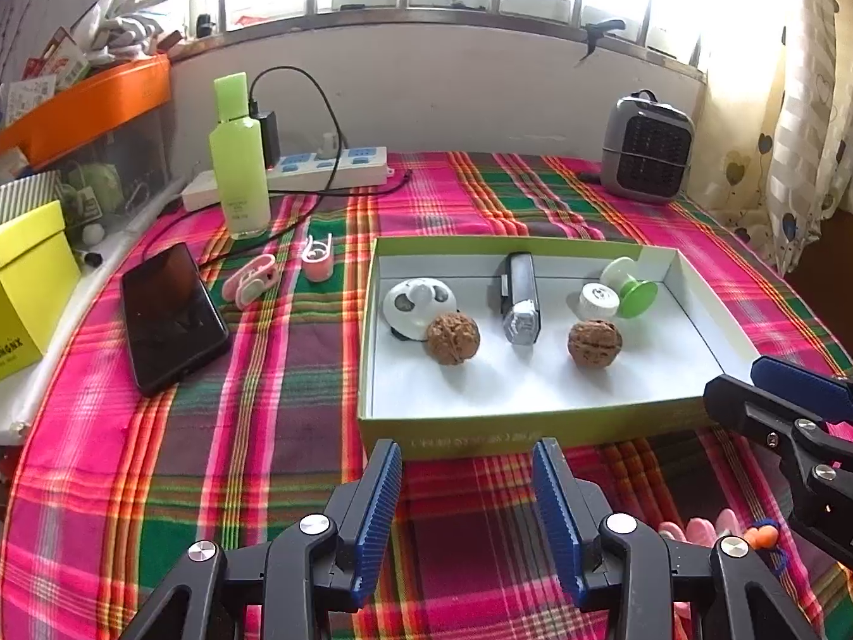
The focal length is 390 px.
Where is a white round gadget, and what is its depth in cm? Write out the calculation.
Location: (417, 303)
Edge pixels: (392, 329), (442, 280)
Span in pixels = √((442 − 392)² + (329 − 280)²) = 70 px
Real span ≈ 4.4 cm
Distance from the camera = focal length × real span / span in pixels = 390 × 4.4 / 70 = 24.5 cm
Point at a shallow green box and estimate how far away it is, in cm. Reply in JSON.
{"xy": [529, 426], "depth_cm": 16.7}
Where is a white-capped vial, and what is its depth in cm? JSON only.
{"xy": [599, 300], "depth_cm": 24.7}
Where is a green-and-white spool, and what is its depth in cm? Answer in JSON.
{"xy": [631, 287], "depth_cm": 24.6}
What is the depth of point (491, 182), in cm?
42.9
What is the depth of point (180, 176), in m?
0.466
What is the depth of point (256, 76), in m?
0.410
